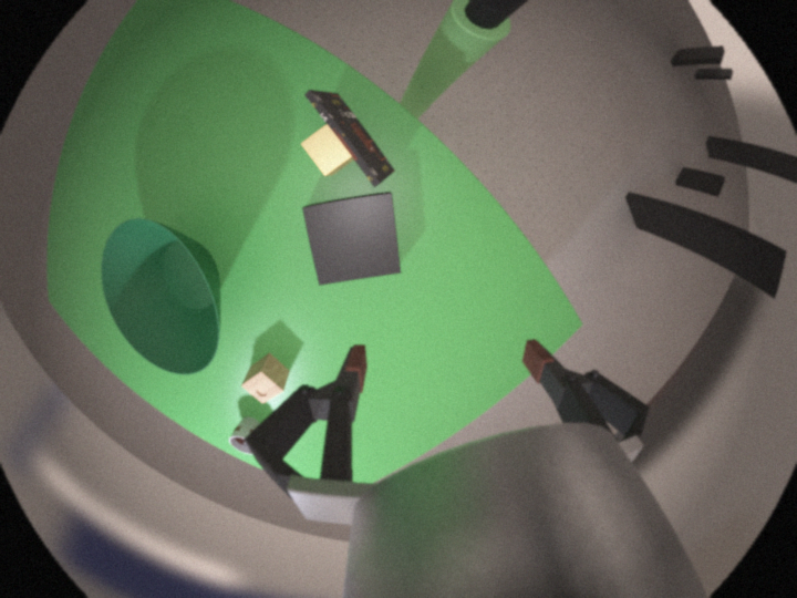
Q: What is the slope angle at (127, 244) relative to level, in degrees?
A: 63
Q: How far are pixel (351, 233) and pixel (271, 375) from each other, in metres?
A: 0.266
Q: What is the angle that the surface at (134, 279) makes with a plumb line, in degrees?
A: 28
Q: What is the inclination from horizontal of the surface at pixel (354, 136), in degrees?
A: 68
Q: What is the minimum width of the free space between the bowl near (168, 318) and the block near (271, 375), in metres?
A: 0.091
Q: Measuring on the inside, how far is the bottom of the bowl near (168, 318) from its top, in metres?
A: 0.105
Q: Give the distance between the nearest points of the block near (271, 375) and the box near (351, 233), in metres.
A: 0.176
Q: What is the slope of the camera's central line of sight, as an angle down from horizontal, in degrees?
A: 63
